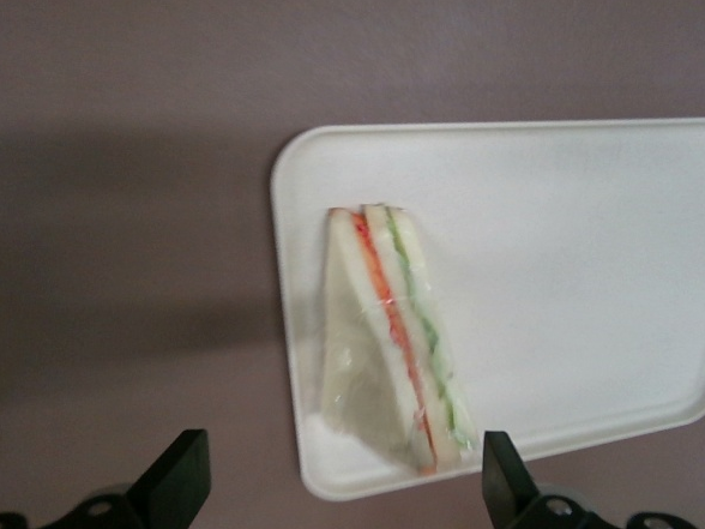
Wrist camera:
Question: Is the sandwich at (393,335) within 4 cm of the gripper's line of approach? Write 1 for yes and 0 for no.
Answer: 1

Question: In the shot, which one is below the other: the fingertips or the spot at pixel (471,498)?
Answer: The spot at pixel (471,498)

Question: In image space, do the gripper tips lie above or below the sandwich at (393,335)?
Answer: Below

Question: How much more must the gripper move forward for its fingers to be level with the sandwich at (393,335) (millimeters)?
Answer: Approximately 96 mm

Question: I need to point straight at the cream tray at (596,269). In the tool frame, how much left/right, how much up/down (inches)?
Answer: 6.7 in right, 1.4 in up

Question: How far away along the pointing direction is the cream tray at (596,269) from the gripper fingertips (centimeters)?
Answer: Approximately 18.6 cm

